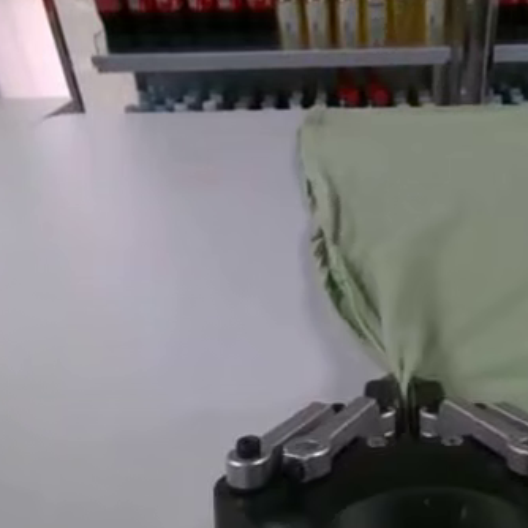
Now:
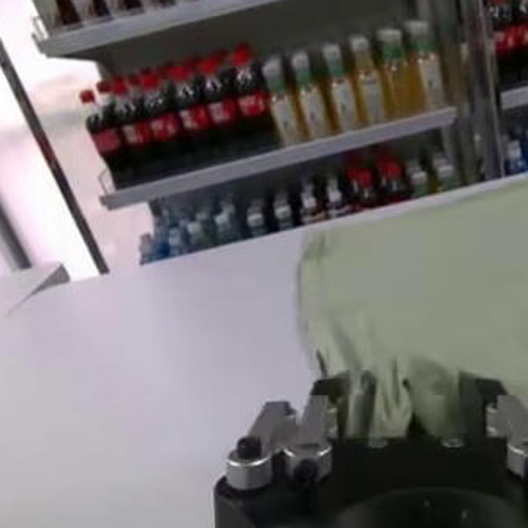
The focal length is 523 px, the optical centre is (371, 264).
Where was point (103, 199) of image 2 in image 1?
[95, 60]
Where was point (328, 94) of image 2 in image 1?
[334, 6]
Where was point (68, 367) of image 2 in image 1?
[95, 171]
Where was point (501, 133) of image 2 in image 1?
[487, 85]
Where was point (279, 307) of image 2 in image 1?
[273, 161]
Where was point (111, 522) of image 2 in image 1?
[143, 260]
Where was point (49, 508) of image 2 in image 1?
[94, 248]
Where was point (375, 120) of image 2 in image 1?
[374, 44]
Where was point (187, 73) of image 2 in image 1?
out of view
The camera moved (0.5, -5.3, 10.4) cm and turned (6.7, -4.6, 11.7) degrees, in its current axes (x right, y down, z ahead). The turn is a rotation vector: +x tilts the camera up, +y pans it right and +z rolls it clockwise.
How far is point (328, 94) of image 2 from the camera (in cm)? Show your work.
Match in image 1: (334, 6)
Lens distortion: small
Corrected for the turn = (334, 6) rotated by (-6.7, 4.6, -11.7) degrees = (334, 87)
Disparity in y = 87 - 94 = -7 px, too small to triangulate
Estimated depth ≈ 126.4 cm
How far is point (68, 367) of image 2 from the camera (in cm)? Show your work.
Match in image 1: (95, 171)
Lens distortion: small
Corrected for the turn = (95, 171) rotated by (-6.7, 4.6, -11.7) degrees = (142, 286)
Disparity in y = 286 - 367 = -81 px
Pixels from centre = 286 - 264 = 22 px
Depth = (focal length × move down - pixels from centre × move ahead) / disparity = (523 × (-5.3) - 22 × 10.4) / (-81) = (-2771.9 - 228.8) / (-81) = -3000.7 / (-81) = 37.0 cm
